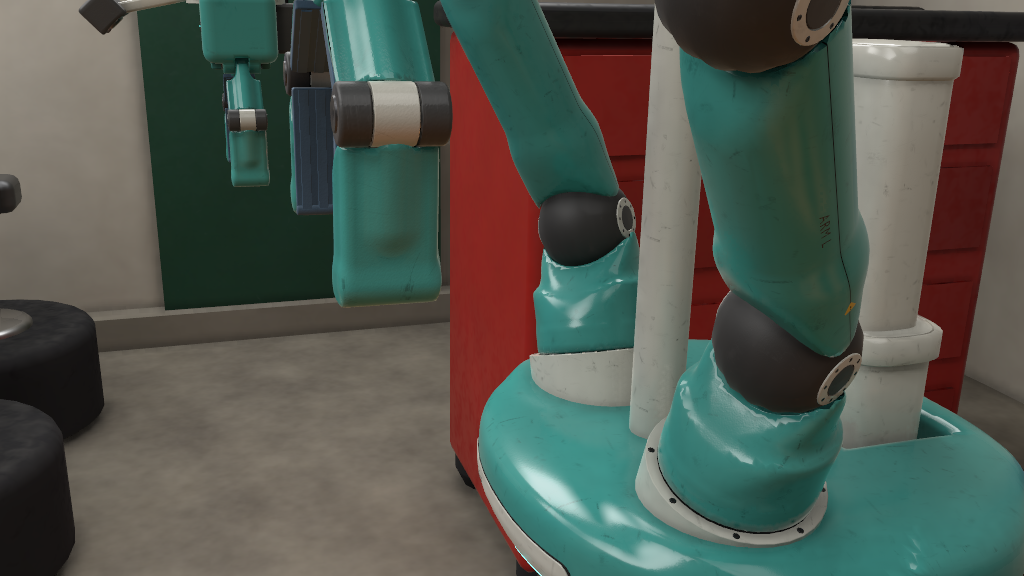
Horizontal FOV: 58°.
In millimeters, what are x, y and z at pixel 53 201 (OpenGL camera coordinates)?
(-1612, 304, -3281)

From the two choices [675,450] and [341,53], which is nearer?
[341,53]

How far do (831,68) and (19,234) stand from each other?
133.72 inches

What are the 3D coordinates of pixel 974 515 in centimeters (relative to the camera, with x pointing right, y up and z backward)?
(39.3, -19.3, -79.3)

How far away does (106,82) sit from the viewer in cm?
322.5

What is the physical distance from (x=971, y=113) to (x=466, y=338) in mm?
1217

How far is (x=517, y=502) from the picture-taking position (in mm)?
846

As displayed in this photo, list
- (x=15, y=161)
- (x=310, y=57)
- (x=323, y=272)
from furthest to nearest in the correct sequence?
(x=323, y=272) → (x=15, y=161) → (x=310, y=57)

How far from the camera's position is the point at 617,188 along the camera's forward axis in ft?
3.376

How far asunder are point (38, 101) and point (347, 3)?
3.390 metres

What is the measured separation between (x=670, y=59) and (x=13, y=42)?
2.980 meters

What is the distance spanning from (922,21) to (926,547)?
1393 mm

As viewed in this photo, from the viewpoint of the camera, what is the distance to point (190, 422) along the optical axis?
9.291 ft

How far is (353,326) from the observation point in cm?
364.2

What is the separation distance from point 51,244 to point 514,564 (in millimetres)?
2166

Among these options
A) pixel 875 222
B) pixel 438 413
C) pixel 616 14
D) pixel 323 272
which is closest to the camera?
pixel 875 222

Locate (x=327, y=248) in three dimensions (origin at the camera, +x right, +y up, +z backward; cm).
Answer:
(-70.8, 15.2, -358.3)

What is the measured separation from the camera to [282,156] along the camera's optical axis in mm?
3432

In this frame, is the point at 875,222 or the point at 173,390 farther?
the point at 173,390

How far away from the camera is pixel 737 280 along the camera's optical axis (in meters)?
0.611

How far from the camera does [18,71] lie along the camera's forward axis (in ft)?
10.278

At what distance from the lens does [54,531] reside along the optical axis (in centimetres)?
203.8

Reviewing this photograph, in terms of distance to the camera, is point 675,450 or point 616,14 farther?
point 616,14
